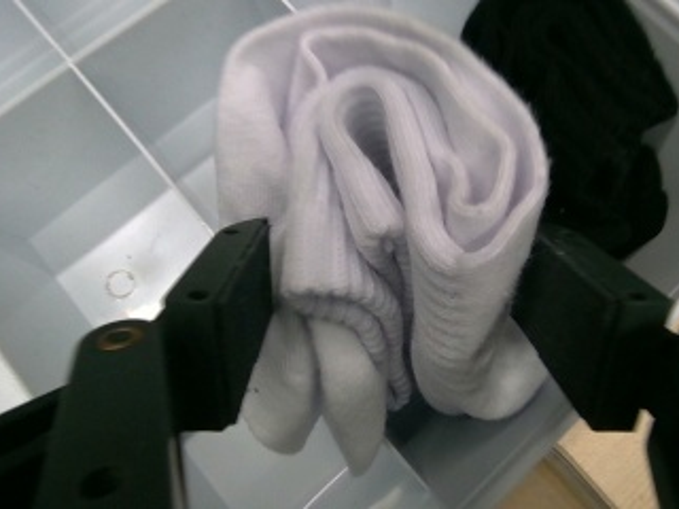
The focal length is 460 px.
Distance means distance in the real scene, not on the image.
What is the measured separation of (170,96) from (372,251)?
132 millimetres

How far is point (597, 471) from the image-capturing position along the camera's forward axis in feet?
0.52

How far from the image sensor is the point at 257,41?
9.2 cm

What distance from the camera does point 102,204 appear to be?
0.616 ft

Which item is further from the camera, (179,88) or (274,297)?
(179,88)

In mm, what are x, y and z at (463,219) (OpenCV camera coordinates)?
(20, -6, 74)

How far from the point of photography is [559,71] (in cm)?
10.9

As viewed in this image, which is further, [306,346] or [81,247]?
[81,247]

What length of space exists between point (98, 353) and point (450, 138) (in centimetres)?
6.5

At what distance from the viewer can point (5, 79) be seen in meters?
0.20

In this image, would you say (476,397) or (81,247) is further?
(81,247)

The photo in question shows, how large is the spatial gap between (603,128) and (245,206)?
82mm

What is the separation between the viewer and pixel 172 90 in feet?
0.57

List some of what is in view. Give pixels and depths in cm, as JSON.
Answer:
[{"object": "black sock", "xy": [593, 104], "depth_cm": 10.7}, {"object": "rolled white sock", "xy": [412, 160], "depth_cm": 8.0}, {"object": "white divided organiser", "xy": [73, 136], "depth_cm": 16.1}]

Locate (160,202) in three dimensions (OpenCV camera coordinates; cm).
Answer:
(-7.1, -2.1, 18.7)

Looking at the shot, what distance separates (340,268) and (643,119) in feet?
0.29

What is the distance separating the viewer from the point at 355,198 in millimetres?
81

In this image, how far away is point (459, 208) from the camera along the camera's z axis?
7.5cm
